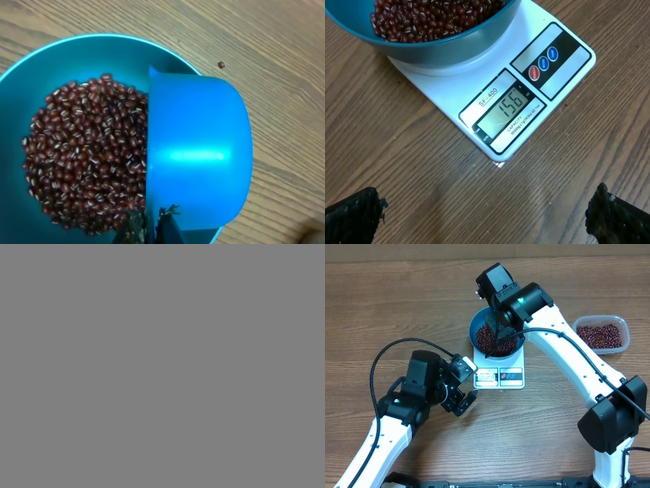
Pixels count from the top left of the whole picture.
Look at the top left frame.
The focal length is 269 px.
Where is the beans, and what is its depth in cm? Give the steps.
Position in the image: (86, 155)
Edges: (81, 229), (86, 82)
Size in the image = sqrt((86 - 81)^2 + (229 - 82)^2) = 147 px
Physical size: about 11.4 cm
Depth = focal length * physical size / size in the image = 269 * 11.4 / 147 = 20.9 cm
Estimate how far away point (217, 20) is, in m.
0.286
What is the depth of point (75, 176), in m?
0.201
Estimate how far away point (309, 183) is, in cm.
30.8
